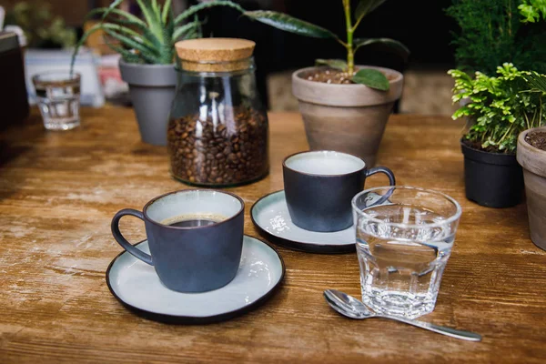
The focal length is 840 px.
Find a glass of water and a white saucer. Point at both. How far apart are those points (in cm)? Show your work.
Glass of water: at (403, 247), depth ~ 66.0 cm
White saucer: at (196, 305), depth ~ 67.6 cm
Gap in the image plane ~ 17.1 cm
Depth gap = 67.6 - 66.0 = 1.6 cm
Distance = sqrt(gap in the image plane**2 + depth gap**2) = sqrt(17.1**2 + 1.6**2) = 17.2 cm
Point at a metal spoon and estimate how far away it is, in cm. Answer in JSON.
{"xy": [362, 313], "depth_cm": 67.2}
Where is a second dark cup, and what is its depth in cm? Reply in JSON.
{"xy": [325, 187], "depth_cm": 77.2}
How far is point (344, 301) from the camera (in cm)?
68.6
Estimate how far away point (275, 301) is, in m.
0.70
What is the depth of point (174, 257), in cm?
67.6
